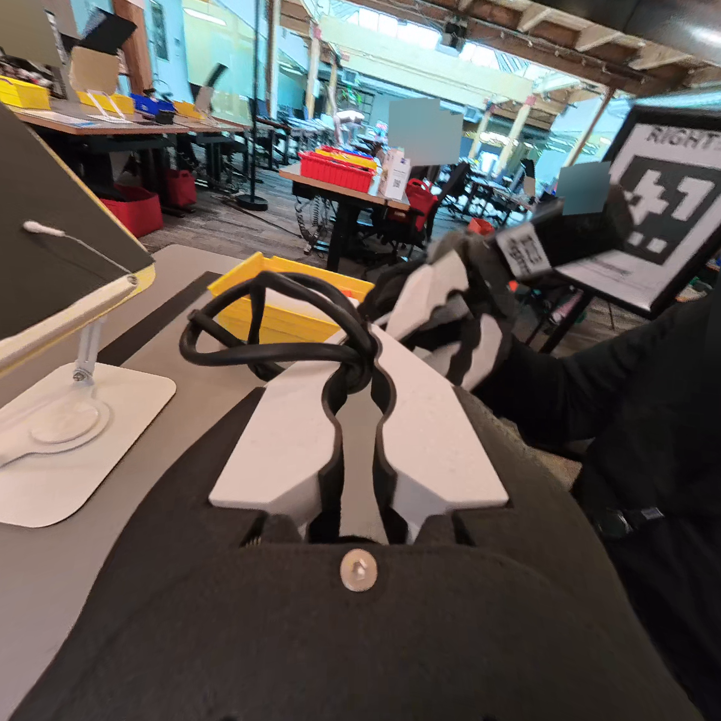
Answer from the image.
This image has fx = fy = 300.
**Which is farther from the spot the photo was taken from, the tilted black board at column 47, row 234 or the yellow bin at column 281, row 324?**
yellow bin

**Need to know if the grey table at column 167, row 344 is further from the camera than point column 20, row 542. (Y/N)**
Y

**Point column 183, row 114 vs point column 478, row 315, which is nearer the lens?**
point column 478, row 315

**Measure the straight-line distance from the yellow bin at column 281, row 324 to the grey table at column 167, row 344. (in cm)**
20.5

**Nearer to camera: point column 578, row 670, or point column 219, row 186?**
point column 578, row 670

**is point column 308, row 320 further away than 26 cm from cam
(Y/N)**
Y

